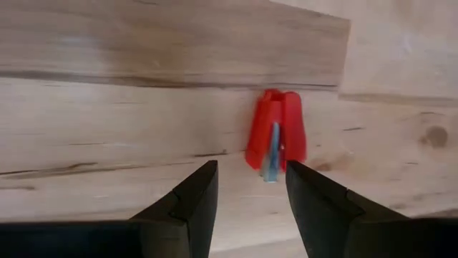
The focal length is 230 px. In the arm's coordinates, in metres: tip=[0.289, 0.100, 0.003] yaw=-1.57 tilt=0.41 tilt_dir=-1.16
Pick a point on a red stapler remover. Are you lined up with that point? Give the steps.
Red stapler remover: at (275, 140)
Going straight down, the gripper lands at: (249, 163)
Offset right in the image ~ 0.010 m
Offset up in the image ~ 0.013 m
Image right, in the arm's axes = (cos(yaw), sin(yaw)) = (cos(-1.57), sin(-1.57)) = (0.001, -1.000)
Image up, in the arm's axes = (-sin(yaw), cos(yaw)) = (1.000, 0.001)
Move = offset right * image right + offset up * image up = 0.010 * (0.001, -1.000) + 0.013 * (1.000, 0.001) = (0.013, -0.010) m
Goal = tip + move = (0.289, 0.100) + (0.013, -0.010) = (0.302, 0.090) m
Distance to move = sqrt(0.013**2 + (-0.010)**2) = 0.016 m
Lined up (within 0.02 m)? 0.016 < 0.02, so yes
